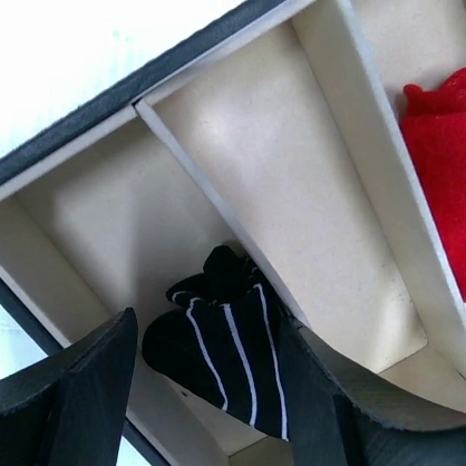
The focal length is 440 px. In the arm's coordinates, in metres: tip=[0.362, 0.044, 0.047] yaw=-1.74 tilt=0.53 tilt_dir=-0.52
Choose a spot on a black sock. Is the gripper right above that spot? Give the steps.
Black sock: at (214, 345)
Going straight down, the gripper lands at: (204, 316)
Offset right in the image ≈ 0.003 m
Offset up in the image ≈ -0.011 m
Image right, in the arm's axes = (cos(yaw), sin(yaw)) = (cos(-1.74), sin(-1.74)) = (-0.168, -0.986)
Image up, in the arm's axes = (-sin(yaw), cos(yaw)) = (0.986, -0.168)
Move = offset right * image right + offset up * image up = 0.003 * (-0.168, -0.986) + (-0.011) * (0.986, -0.168) = (-0.011, -0.001) m
Target = tip + move = (0.362, 0.044) + (-0.011, -0.001) = (0.351, 0.043) m
Distance to move = sqrt((-0.011)^2 + (-0.001)^2) = 0.011 m
Lined up (within 0.02 m)? 0.011 < 0.02, so yes
